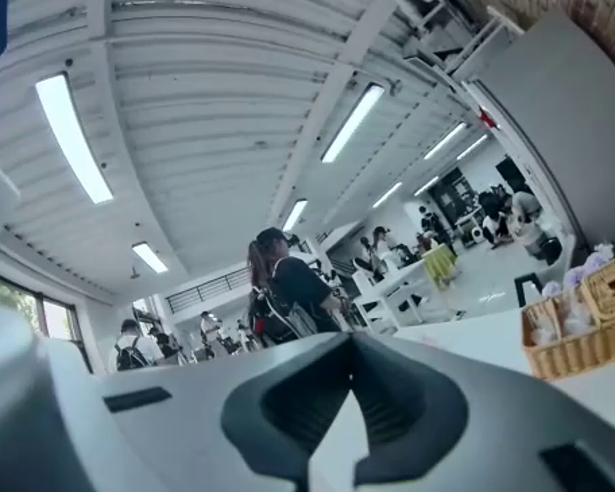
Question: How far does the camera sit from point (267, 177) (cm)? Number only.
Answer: 309.2

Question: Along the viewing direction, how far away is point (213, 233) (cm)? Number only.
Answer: 386.7

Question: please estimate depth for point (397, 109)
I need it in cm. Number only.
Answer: 266.9

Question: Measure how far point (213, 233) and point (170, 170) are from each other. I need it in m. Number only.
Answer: 1.895

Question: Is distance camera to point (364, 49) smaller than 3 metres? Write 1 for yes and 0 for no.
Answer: 1

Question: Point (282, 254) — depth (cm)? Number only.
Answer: 122.3

